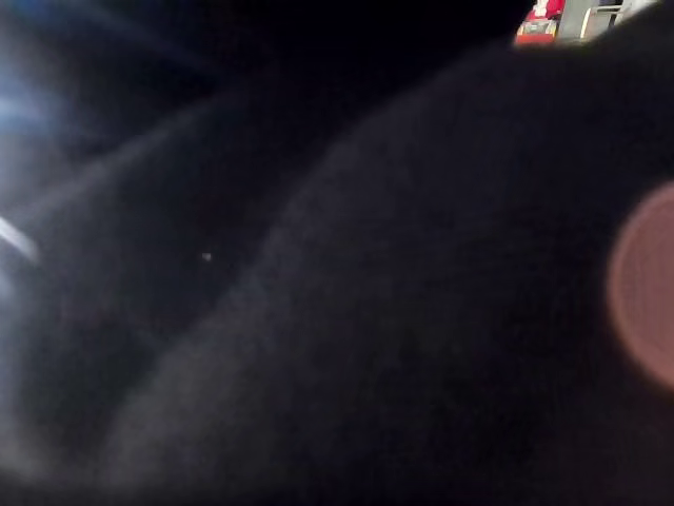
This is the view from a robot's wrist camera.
Q1. In this picture, how far from the camera is the spot at pixel (444, 152)? Say it as you would aloud.
A1. five centimetres

Q2. In this picture, how far from the camera is the spot at pixel (444, 259)? Say it as you would aloud.
A2. seven centimetres

Q3. In this picture, how far from the camera is the spot at pixel (194, 102)? Say it as you would aloud.
A3. six centimetres

Q4. In this picture, how far from the camera is the spot at pixel (213, 337)? Say it as you would aloud.
A4. five centimetres

Q5. In this picture, how far from the camera is the spot at pixel (369, 224)? Say it as you would aloud.
A5. six centimetres

Q6. In this picture, how far from the camera is the spot at pixel (605, 36)? Say it as you would aloud.
A6. five centimetres

Q7. how far is it the spot at pixel (213, 337) to the spot at pixel (444, 259)
Say it as you would aloud.
A7. five centimetres

Q8. depth of the spot at pixel (230, 433)
Say it as you would aloud.
A8. four centimetres

